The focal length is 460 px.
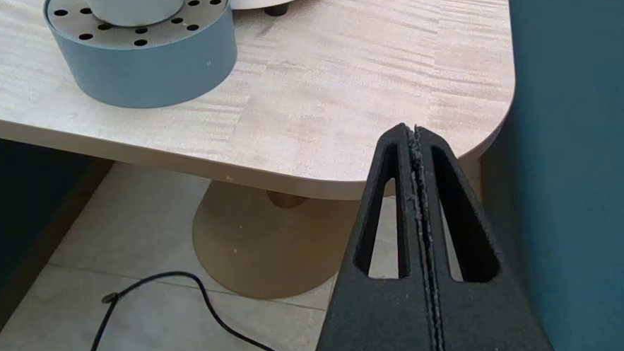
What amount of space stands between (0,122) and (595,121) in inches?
30.58

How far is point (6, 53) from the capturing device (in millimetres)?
361

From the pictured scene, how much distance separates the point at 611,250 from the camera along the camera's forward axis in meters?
0.55

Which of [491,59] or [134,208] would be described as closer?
[491,59]

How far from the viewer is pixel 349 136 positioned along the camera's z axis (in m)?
0.29

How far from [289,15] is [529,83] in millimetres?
551

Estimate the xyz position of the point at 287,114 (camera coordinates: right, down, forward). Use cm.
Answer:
(-1.5, -4.2, 31.3)

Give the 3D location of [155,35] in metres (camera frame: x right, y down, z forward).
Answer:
(-0.098, -0.090, 0.299)

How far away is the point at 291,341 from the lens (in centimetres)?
90.2

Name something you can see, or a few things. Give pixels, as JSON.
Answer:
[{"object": "black cable", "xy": [210, 306]}]

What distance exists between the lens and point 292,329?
0.92m

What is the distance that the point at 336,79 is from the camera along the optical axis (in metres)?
0.34

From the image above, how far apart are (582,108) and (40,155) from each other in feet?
3.24

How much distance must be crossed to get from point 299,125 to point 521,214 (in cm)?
44.8

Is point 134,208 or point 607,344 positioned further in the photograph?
point 134,208

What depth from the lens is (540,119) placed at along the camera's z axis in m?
0.71

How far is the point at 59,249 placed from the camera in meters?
1.02

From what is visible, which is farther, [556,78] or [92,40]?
[556,78]
